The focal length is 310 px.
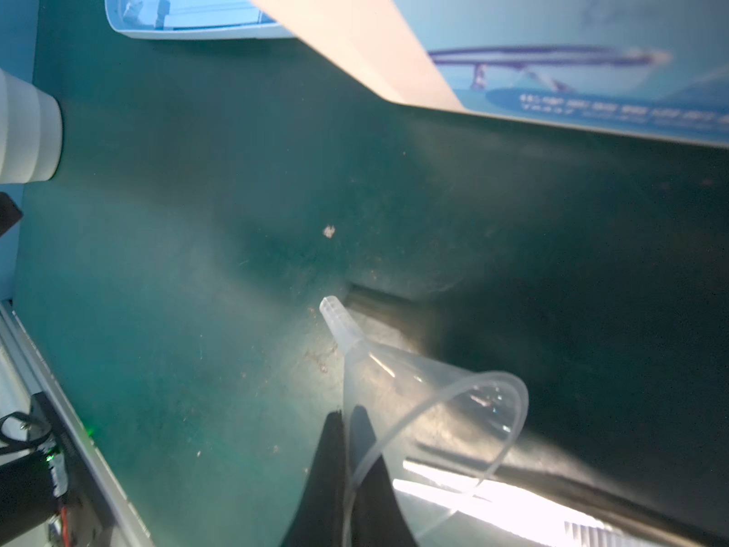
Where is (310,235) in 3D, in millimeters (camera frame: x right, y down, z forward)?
(-27, -19, 152)

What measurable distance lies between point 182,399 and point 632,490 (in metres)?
0.234

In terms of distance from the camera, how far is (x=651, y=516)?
10.2cm

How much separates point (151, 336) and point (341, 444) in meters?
0.215

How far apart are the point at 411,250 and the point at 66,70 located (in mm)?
423

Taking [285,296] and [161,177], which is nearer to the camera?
[285,296]

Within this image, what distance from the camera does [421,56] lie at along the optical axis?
0.070m

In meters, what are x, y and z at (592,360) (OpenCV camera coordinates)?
(0.071, 0.025, 0.105)

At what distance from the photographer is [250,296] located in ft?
0.572

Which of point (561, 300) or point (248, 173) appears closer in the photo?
point (561, 300)

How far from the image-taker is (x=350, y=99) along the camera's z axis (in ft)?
0.451

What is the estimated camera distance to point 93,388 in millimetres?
279

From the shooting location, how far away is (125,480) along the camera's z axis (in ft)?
0.832

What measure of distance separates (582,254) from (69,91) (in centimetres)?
45.8

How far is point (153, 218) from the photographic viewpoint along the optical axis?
8.63 inches

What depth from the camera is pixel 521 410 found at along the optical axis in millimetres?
113

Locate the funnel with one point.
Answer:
[397, 379]

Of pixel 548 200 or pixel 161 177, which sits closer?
pixel 548 200
